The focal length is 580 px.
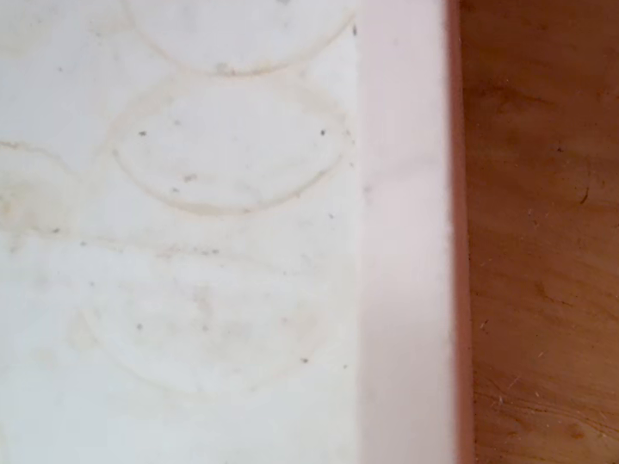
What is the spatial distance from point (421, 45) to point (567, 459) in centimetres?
28.9

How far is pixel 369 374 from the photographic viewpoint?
83mm

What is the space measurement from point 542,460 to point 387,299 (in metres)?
0.280

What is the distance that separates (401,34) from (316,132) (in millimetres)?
33

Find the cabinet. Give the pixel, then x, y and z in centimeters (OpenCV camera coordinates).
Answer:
[15,349], at (-5.8, 2.3, 12.9)

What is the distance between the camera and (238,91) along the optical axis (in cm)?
13.5

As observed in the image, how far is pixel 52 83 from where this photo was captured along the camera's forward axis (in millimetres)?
149

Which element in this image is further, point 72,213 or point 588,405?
point 588,405

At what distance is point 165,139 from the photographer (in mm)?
136

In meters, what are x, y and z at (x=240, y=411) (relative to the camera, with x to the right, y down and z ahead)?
(-0.012, 0.032, 0.112)

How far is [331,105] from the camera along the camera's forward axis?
0.128m

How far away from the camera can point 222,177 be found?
129mm

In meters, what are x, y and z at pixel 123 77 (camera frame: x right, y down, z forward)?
(-0.039, -0.030, 0.145)

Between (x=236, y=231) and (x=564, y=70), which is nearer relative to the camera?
(x=236, y=231)

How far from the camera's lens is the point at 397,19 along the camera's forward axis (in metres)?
0.100

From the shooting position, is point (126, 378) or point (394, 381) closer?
point (394, 381)

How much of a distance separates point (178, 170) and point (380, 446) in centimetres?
7.6

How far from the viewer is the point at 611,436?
0.986 feet
